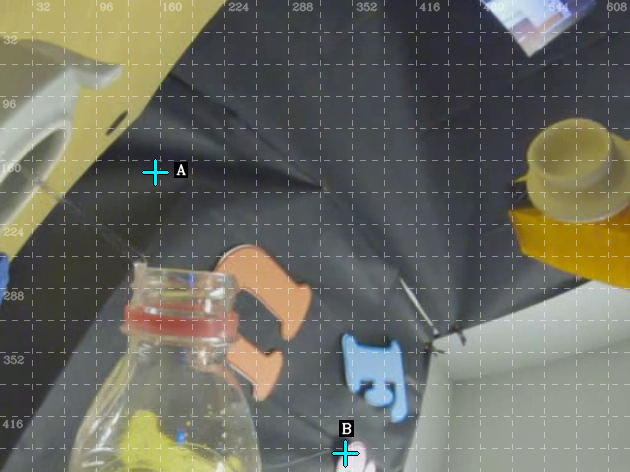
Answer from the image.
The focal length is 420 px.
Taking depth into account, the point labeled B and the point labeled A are 98.4 centimeters apart.
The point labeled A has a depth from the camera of 88.1 centimeters.
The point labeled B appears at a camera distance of 102.5 centimeters.
